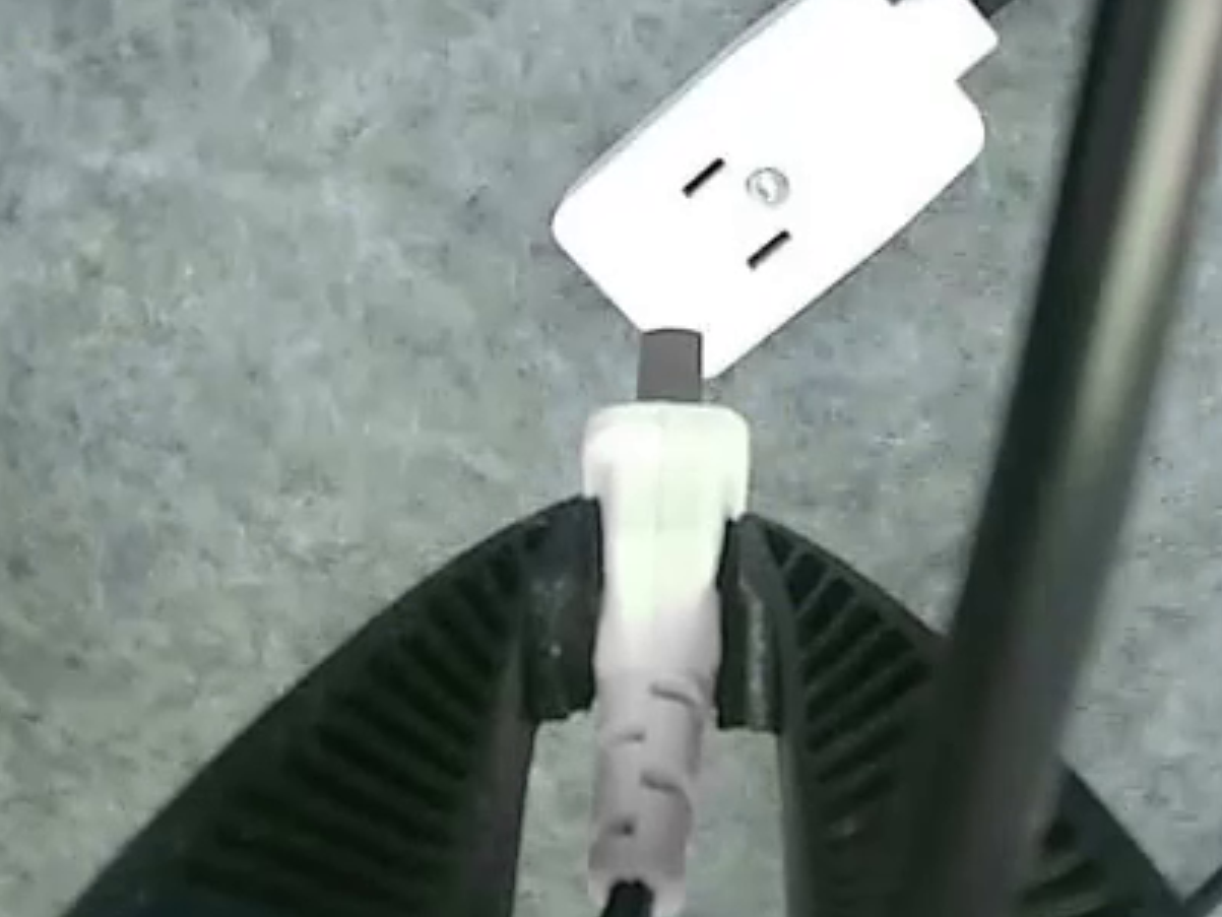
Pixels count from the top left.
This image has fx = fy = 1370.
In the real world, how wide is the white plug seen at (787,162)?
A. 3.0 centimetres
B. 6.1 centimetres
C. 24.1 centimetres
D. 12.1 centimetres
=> A
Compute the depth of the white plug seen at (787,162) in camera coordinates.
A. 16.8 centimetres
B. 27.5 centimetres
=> A
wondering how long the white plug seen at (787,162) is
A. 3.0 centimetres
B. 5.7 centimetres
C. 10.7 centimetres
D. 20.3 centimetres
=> B
